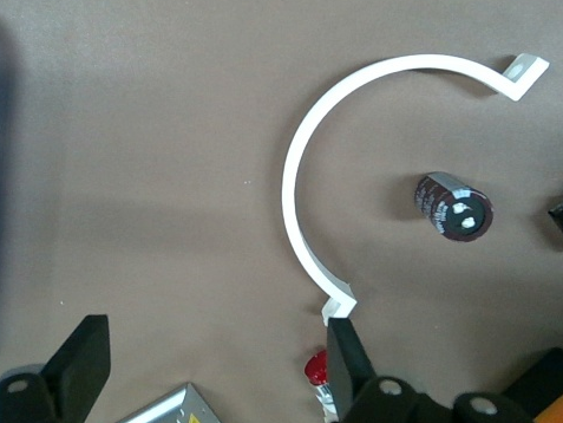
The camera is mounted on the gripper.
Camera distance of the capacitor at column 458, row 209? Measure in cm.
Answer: 24 centimetres
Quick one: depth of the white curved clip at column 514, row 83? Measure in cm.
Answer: 25 centimetres
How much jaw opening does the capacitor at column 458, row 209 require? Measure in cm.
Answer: 3 centimetres
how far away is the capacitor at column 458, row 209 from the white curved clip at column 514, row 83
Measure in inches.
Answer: 3 inches
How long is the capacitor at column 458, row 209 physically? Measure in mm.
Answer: 47 millimetres
